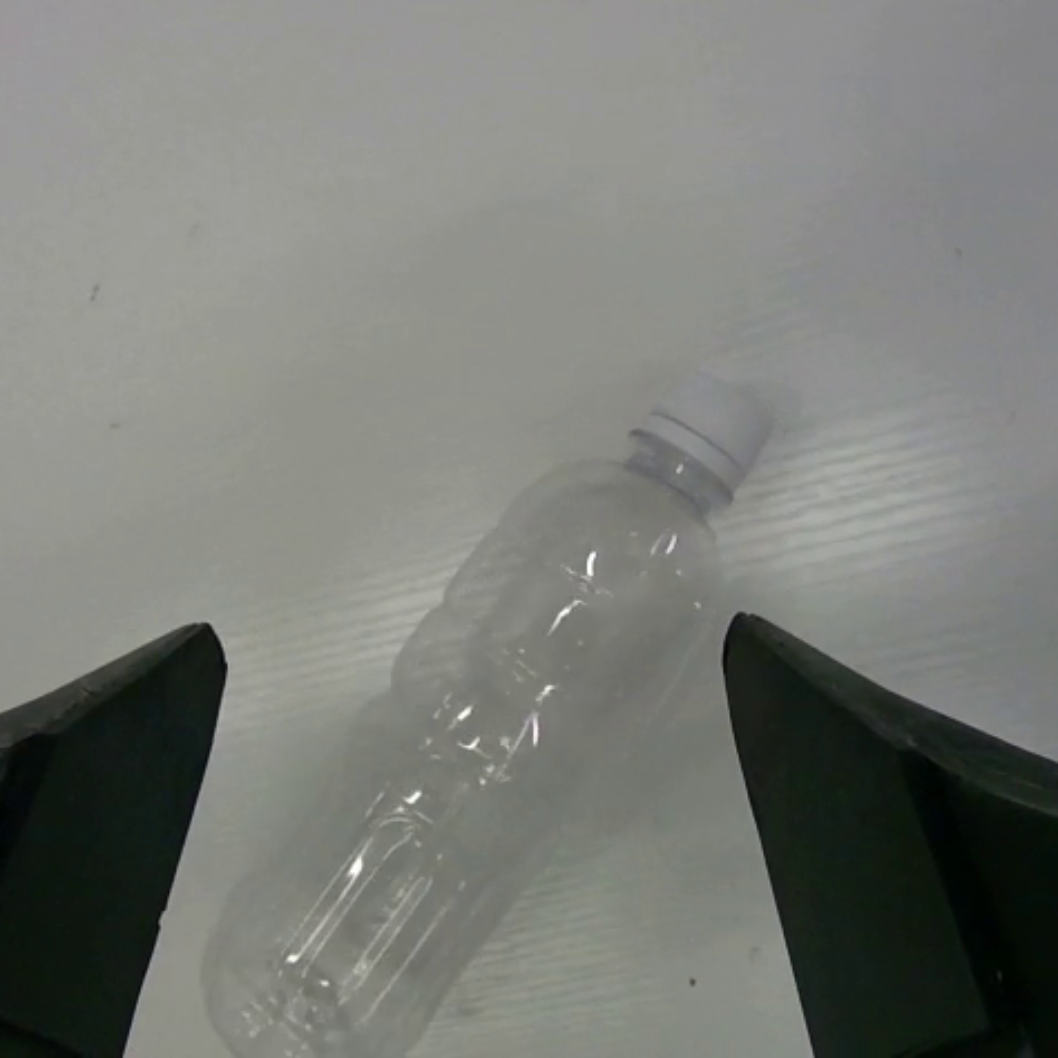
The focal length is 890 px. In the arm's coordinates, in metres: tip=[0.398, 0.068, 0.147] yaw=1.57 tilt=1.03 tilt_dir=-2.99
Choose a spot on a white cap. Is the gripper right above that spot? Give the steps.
White cap: at (713, 420)
Going straight down, the gripper lands at: (584, 645)
Offset right in the image ≈ 0.040 m
Offset up in the image ≈ 0.066 m
Image right, in the arm's axes = (cos(yaw), sin(yaw)) = (cos(1.57), sin(1.57)) = (0.001, 1.000)
Image up, in the arm's axes = (-sin(yaw), cos(yaw)) = (-1.000, 0.001)
Move = offset right · image right + offset up · image up = 0.040 · (0.001, 1.000) + 0.066 · (-1.000, 0.001) = (-0.066, 0.040) m
Target = tip + move = (0.398, 0.068) + (-0.066, 0.040) = (0.332, 0.108) m
Length of the move = √((-0.066)² + 0.040²) = 0.077 m
Lined up (within 0.02 m)? 0.077 ≥ 0.02, so no
